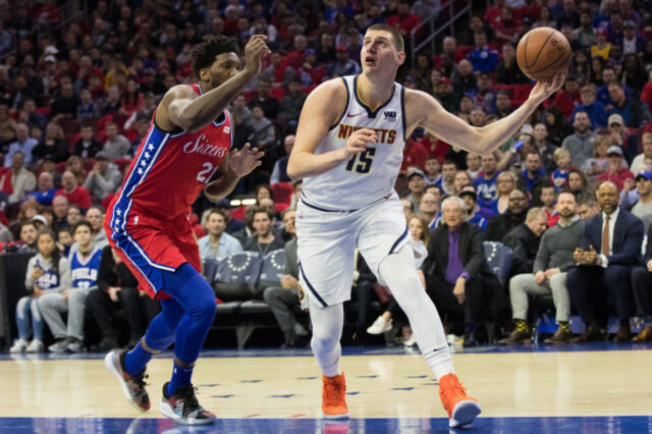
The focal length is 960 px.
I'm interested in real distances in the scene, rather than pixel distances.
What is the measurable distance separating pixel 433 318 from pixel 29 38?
18.1 m

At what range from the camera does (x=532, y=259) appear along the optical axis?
31.6 feet

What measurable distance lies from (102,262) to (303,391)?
4.98m

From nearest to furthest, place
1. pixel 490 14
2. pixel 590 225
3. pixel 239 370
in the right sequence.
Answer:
pixel 239 370
pixel 590 225
pixel 490 14

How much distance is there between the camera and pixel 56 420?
4988 mm

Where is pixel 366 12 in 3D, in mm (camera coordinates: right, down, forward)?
(704, -3571, 16859)

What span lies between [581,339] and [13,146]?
1091cm

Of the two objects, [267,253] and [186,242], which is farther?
[267,253]

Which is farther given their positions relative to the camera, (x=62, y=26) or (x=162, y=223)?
(x=62, y=26)

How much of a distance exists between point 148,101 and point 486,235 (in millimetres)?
7901

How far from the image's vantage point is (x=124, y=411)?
533 centimetres

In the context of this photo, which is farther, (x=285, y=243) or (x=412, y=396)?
(x=285, y=243)

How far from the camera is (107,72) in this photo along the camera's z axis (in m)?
18.1

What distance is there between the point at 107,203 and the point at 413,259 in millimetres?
9506

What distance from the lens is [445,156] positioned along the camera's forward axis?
1242 centimetres

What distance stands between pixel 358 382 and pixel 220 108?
262cm

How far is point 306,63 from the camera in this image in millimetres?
16016

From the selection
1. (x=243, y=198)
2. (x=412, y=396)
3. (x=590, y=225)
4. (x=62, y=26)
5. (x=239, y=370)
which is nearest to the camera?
(x=412, y=396)

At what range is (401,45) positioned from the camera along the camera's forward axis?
4773mm

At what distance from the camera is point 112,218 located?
4977 mm

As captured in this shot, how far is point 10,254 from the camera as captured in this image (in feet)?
35.4

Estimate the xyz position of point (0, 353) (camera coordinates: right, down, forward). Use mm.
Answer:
(-3502, 1463, 10375)

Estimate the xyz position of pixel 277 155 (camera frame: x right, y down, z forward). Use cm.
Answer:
(-70, -89, 1389)
